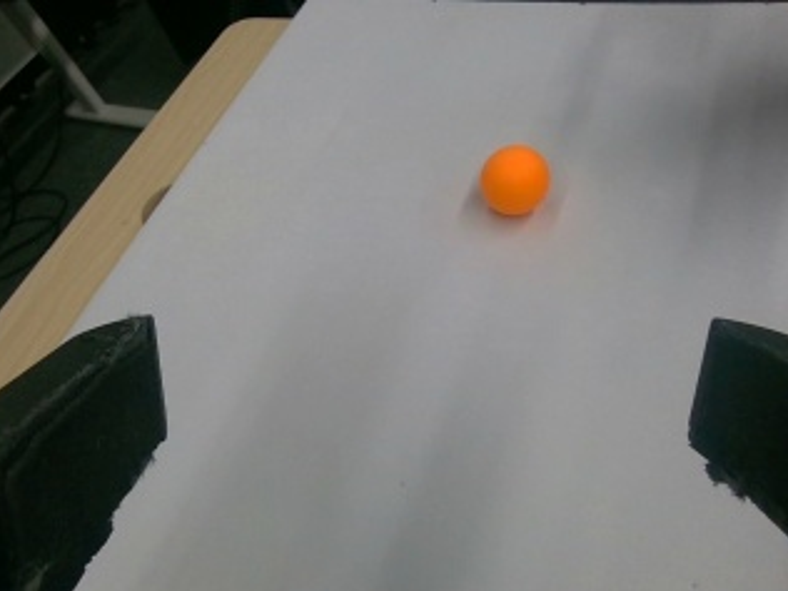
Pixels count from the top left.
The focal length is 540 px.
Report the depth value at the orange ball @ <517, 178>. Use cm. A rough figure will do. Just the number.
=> 30
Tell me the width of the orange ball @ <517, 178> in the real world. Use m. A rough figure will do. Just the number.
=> 0.04
